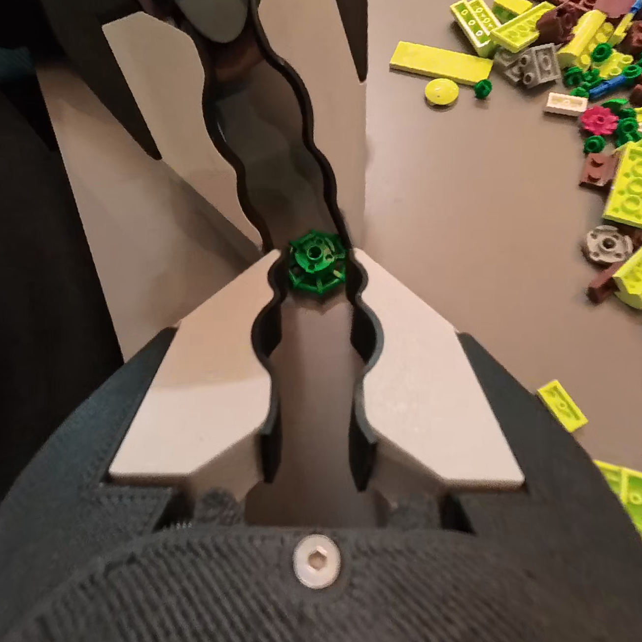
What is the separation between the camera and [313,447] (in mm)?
151

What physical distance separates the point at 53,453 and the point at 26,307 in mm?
131

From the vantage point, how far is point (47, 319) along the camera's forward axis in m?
0.17

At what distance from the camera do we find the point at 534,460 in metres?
0.07

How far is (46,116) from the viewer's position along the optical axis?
0.22 m

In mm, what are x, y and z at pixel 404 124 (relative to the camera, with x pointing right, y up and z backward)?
(40, 95, -183)

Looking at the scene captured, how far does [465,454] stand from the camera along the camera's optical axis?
6.9 centimetres

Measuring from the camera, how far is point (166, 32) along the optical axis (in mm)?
113

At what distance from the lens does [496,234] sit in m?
0.16

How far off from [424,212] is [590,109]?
89 mm

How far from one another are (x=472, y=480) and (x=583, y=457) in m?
0.02

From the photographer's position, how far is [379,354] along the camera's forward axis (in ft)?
0.29

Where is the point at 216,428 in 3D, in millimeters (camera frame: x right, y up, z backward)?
(-18, -19, -73)

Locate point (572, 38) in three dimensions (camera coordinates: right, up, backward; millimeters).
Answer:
(119, 134, -175)

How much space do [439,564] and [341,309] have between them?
116mm

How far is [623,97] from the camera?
17.5 cm
